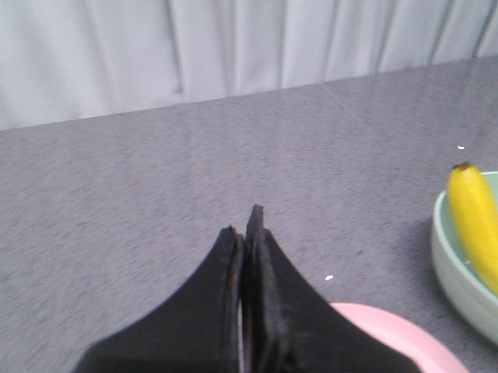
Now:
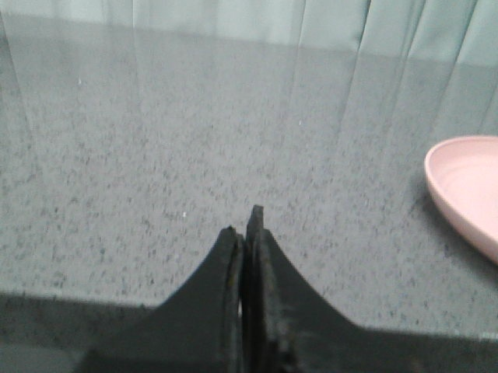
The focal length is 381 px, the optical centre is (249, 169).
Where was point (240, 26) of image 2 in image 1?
[42, 108]
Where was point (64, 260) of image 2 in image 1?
out of view
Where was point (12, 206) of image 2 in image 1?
out of view
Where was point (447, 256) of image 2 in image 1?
out of view
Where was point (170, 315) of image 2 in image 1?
on the gripper
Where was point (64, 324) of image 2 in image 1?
out of view
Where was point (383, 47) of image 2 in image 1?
[209, 92]
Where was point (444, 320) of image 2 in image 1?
out of view
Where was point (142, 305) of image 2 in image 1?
out of view
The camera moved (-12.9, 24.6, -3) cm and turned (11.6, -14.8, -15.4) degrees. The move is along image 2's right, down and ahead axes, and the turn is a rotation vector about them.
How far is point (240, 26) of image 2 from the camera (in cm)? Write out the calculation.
In image 1: (42, 108)
Lens distortion: small
With the camera's turn undone = (42, 108) rotated by (-11.6, 14.8, 15.4) degrees = (169, 153)
Disparity in y = 153 - 26 = 127 px
Pixels from centre = 153 - 169 = -16 px
Depth = (focal length * move down - pixels from centre * move ahead) / disparity = (381 * 24.6 - (-16) * (-3)) / 127 = (9372.6 - 48) / 127 = 9324.6 / 127 = 73.4 cm
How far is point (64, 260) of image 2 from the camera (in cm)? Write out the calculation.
In image 1: out of view, so can't triangulate
Depth ≈ 19.8 cm
